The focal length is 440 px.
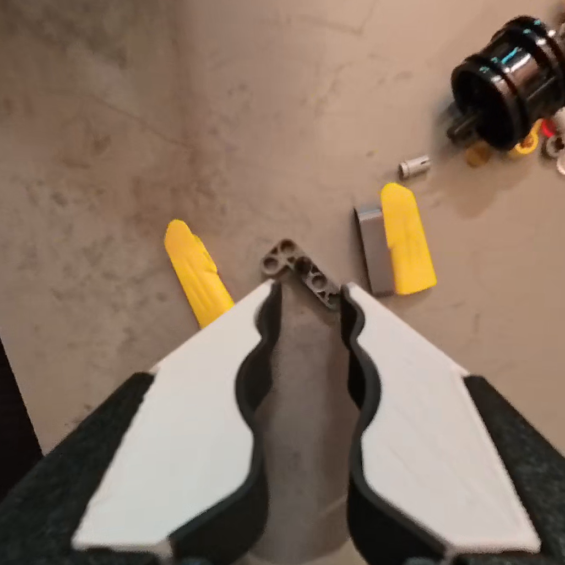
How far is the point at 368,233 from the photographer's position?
148mm

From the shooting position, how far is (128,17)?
0.164m

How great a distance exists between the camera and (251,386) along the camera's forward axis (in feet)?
0.328

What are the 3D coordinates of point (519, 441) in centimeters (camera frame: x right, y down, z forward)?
(4.3, 2.9, 7.3)

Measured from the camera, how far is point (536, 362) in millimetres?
157

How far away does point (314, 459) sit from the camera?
16.8 cm

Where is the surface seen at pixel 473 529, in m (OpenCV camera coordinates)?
(0.028, 0.037, 0.059)

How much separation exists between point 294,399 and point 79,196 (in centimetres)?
10.8

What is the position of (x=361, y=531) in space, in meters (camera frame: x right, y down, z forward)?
(0.014, 0.044, 0.072)

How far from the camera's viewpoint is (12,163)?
17.2cm

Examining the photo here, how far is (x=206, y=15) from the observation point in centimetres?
16.2

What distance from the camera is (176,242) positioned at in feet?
0.529

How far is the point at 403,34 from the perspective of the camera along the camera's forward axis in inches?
6.10
